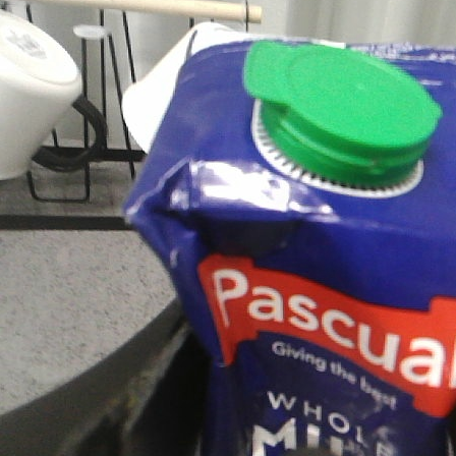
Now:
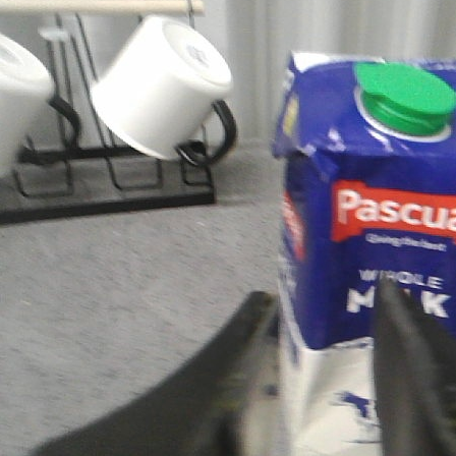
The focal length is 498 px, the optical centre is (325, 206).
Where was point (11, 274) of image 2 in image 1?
[0, 292]
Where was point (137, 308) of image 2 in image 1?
hidden
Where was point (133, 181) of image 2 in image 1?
hidden
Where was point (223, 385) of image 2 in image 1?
on the gripper
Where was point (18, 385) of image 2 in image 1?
out of view
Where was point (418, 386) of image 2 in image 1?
on the gripper
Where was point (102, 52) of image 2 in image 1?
[142, 49]
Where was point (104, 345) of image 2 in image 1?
hidden
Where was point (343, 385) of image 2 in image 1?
out of view
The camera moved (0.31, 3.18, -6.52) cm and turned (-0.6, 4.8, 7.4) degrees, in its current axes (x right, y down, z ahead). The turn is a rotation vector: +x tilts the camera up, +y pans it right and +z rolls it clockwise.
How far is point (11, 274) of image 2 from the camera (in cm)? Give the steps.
Same point in image 1: (0, 292)
Lens distortion: small
With the camera's turn undone = (0, 292) rotated by (0.6, -4.8, -7.4) degrees = (-47, 338)
Disparity in y = 338 - 274 = 64 px
Pixels from centre = 338 - 206 = 132 px
Depth = (focal length · move down - pixels from centre · move ahead) / disparity = (498 · 3.18 - 132 · (-6.52)) / 64 = (1583.64 - (-860.64)) / 64 = 2444.28 / 64 = 38.2 cm
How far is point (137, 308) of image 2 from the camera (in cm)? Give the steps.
Same point in image 1: hidden, so can't triangulate
Estimated depth ≈ 36.0 cm
